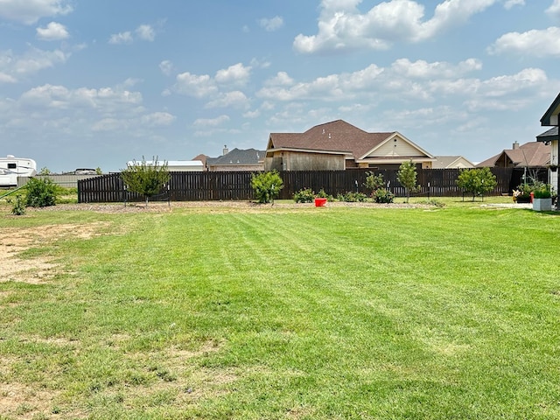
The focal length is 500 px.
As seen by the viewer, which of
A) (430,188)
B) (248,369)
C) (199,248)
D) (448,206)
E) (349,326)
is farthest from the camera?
(430,188)

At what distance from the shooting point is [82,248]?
32.8ft

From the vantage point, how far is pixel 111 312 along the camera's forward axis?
517 cm

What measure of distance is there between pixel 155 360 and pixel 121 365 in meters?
0.26

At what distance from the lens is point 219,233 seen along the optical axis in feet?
39.4

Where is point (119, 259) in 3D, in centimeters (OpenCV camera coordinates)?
(-274, 84, 848)

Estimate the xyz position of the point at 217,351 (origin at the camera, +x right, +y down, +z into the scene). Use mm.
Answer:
(-510, 1153, 4051)

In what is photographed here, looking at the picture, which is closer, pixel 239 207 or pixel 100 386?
pixel 100 386

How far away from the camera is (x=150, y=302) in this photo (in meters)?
5.59

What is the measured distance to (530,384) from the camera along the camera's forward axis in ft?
10.8

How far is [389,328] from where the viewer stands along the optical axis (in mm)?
4473

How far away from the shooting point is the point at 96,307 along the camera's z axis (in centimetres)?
539

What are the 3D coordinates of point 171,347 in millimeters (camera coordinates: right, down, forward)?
(-915, 1157, 4168)

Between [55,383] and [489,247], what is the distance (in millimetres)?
7390

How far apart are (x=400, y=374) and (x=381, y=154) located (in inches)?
1241

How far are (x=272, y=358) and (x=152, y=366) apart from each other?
3.01ft

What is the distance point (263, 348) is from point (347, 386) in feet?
3.02

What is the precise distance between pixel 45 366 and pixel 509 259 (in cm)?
645

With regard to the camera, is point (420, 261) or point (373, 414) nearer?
point (373, 414)

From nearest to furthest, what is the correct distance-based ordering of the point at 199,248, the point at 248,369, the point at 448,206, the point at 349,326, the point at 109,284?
the point at 248,369 < the point at 349,326 < the point at 109,284 < the point at 199,248 < the point at 448,206

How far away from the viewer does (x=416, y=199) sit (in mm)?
25922

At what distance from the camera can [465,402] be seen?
3.09 m

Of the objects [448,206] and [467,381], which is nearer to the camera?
[467,381]
